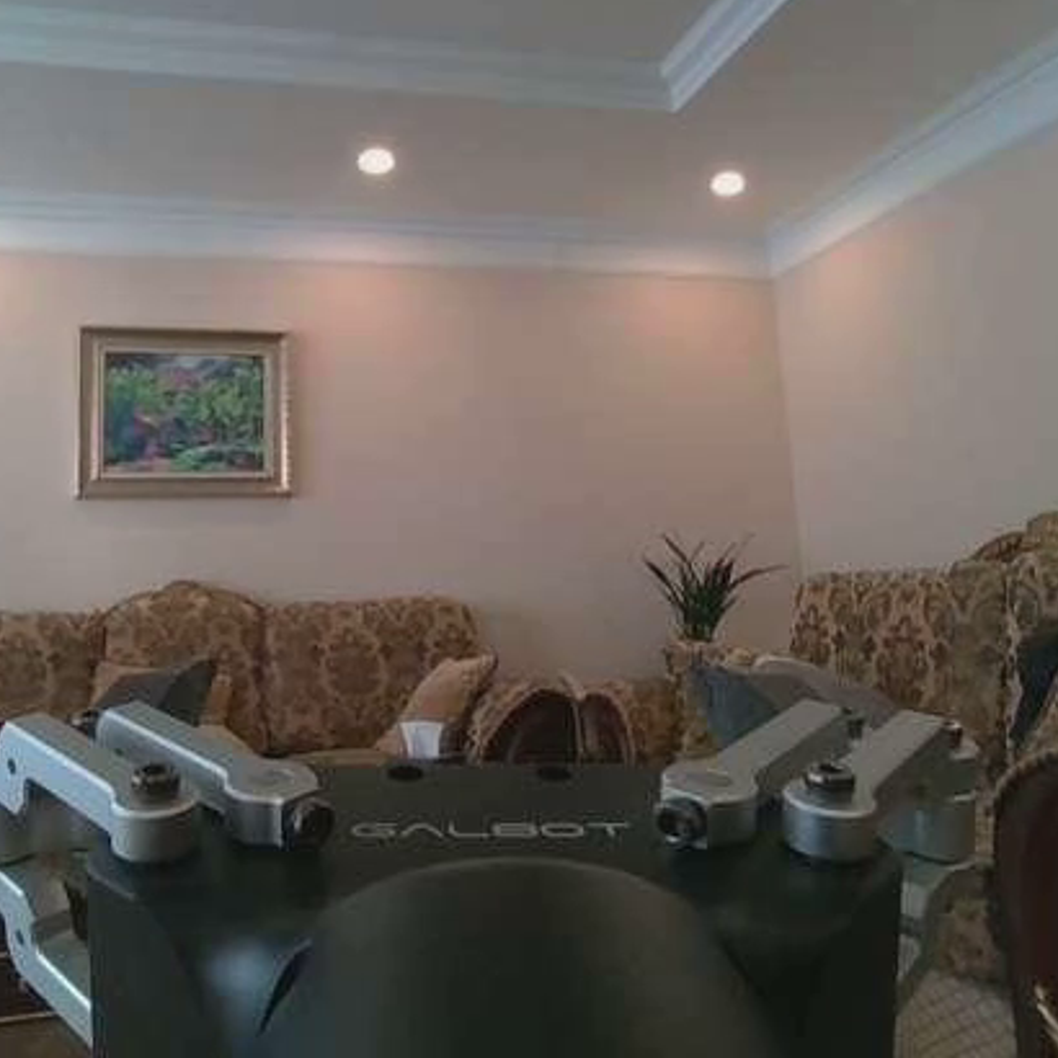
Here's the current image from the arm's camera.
<question>Give your best guess for how wide the framed painting is.</question>
<answer>2.6 feet.</answer>
<question>I'd like the distance from the camera to the potted plant.</question>
<answer>12.7 feet.</answer>
<question>Estimate the distance between the camera and the framed painting.</question>
<answer>12.6 feet.</answer>
